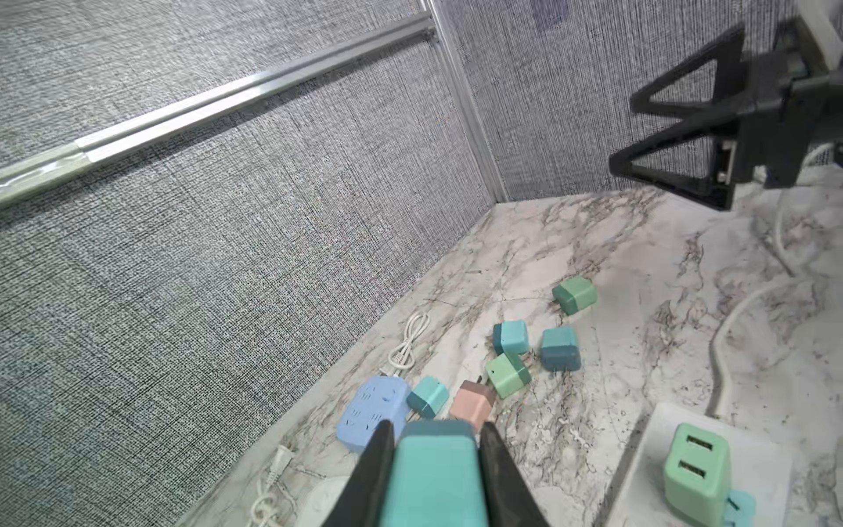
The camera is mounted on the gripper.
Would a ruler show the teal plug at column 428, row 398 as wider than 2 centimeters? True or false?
True

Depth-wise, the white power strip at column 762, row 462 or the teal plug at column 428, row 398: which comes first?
The white power strip

